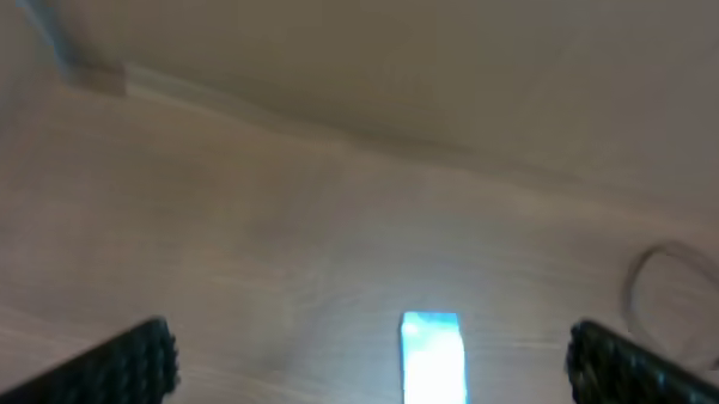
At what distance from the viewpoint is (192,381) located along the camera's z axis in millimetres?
443

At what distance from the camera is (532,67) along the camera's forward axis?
48.4 centimetres

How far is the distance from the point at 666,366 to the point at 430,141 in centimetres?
58.4

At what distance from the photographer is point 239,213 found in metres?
0.561

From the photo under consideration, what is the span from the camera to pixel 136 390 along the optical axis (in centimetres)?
7.9

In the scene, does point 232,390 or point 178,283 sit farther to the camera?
point 178,283

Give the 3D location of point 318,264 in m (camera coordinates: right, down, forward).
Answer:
(-0.056, 0.086, 0.534)

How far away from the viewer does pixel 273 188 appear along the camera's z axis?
589mm

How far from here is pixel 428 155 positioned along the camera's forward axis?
0.651m

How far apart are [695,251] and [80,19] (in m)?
1.039

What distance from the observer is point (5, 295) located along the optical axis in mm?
468

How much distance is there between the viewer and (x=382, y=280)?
0.533m

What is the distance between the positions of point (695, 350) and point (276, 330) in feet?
1.880

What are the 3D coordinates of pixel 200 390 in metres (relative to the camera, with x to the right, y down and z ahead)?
(-0.181, 0.215, 0.439)

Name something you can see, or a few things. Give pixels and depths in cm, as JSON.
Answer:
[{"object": "phone", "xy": [433, 366], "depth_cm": 47.4}]

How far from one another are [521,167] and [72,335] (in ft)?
2.194

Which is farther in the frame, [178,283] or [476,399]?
[178,283]

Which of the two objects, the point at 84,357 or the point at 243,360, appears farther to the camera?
the point at 243,360
